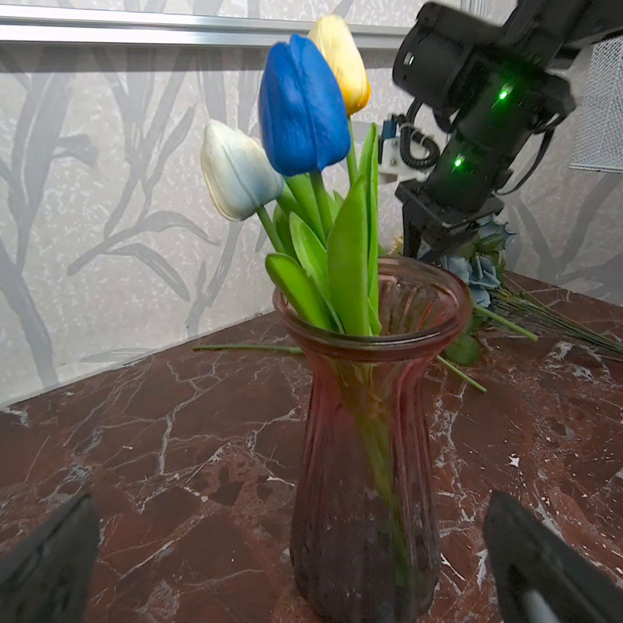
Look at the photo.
Q1. how wide the blue tulip at column 301, row 110 is, in centimetres?
A1. 2.9 centimeters.

Q2. between the blue tulip at column 301, row 110 and the vase at column 364, row 548 which is further from camera
A2. The vase.

